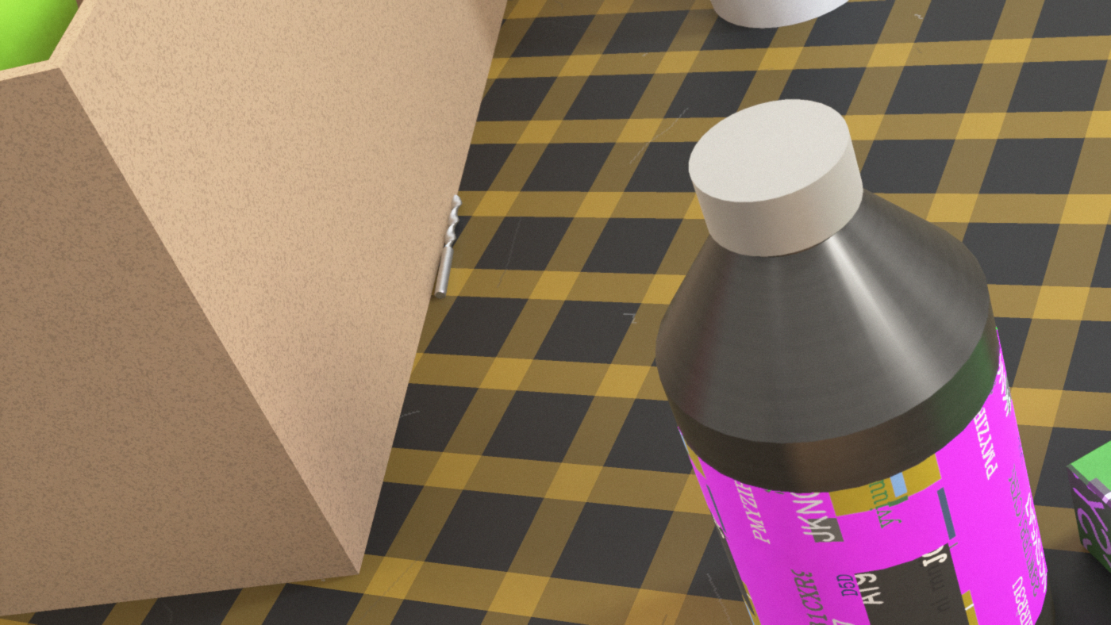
Input: I want to know how far the point at [182, 542] is from the camera. A rough figure will do.
Output: ~0.48 metres.
Input: I want to know how far the bottle at [845, 393] is from the camera. A rough figure will do.
Output: ~0.32 metres.
Input: I want to know how far the point at [928, 5] is from the camera. A rough figure will do.
Output: ~0.59 metres.
Input: I want to know how far the point at [897, 106] is from the camera. A rough figure will do.
Output: ~0.56 metres.
Input: I want to know how far the point at [820, 197] is from the camera. A rough figure will do.
Output: ~0.31 metres.
